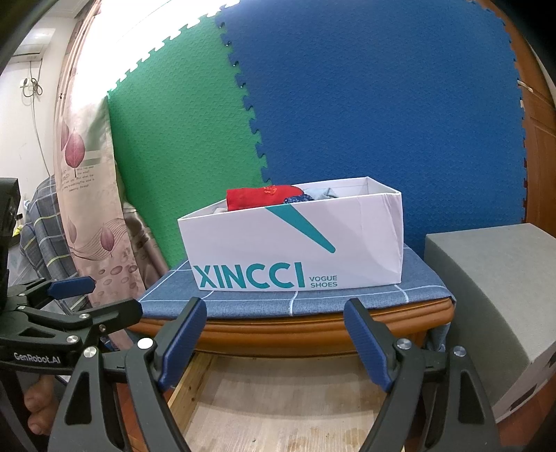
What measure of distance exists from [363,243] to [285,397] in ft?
1.046

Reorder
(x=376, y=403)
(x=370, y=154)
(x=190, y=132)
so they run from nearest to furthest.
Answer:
1. (x=376, y=403)
2. (x=370, y=154)
3. (x=190, y=132)

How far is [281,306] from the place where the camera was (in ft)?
0.740

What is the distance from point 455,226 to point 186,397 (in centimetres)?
84.2

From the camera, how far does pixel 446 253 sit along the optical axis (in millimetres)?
325

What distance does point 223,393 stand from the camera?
1.137ft

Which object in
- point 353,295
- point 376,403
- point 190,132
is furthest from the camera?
point 190,132

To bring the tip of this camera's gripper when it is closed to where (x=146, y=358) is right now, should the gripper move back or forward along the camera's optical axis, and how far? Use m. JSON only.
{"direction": "back", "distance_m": 0.066}

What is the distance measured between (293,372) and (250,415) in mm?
131

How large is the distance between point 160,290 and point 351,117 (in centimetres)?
60.0

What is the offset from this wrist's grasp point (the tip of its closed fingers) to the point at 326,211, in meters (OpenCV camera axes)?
(0.055, -0.068, 0.095)

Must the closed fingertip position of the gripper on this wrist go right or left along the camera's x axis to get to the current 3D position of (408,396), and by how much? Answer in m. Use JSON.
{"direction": "right", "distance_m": 0.041}

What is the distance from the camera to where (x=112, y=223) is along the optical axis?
24.31 inches

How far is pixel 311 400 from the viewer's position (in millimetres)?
307

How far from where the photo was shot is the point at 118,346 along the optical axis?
0.591 metres

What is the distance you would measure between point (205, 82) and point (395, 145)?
0.590 metres

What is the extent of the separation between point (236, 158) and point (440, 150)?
2.038 feet

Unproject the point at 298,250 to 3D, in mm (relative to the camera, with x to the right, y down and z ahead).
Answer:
(29, 12, 252)

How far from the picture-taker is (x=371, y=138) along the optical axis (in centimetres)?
48.7

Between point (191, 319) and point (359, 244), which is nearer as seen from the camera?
point (191, 319)

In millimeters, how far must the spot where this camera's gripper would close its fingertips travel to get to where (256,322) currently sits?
116

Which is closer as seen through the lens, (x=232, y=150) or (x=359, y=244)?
(x=359, y=244)

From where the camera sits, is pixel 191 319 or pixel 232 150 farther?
pixel 232 150

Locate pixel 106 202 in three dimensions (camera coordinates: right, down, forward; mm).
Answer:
(-616, -138, 596)

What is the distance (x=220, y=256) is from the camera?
28.6 cm

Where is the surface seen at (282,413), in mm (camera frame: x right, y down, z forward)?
(15, 310, 290)

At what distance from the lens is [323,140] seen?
52.5 cm
